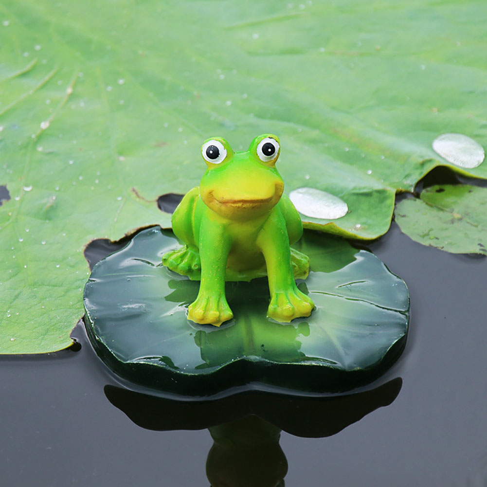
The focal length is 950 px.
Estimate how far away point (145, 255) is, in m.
0.406
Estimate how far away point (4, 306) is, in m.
0.390
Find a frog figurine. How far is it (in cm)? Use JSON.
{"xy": [239, 231], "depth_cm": 36.6}
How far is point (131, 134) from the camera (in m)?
0.472
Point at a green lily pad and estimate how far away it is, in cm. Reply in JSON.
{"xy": [250, 339], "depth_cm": 35.9}
